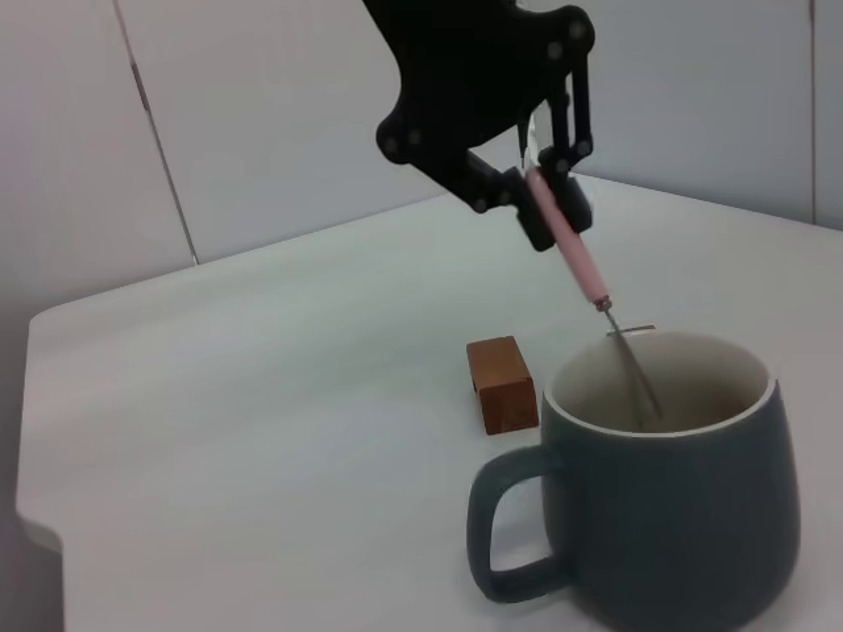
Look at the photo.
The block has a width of 3 centimetres.
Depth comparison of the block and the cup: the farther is the block.
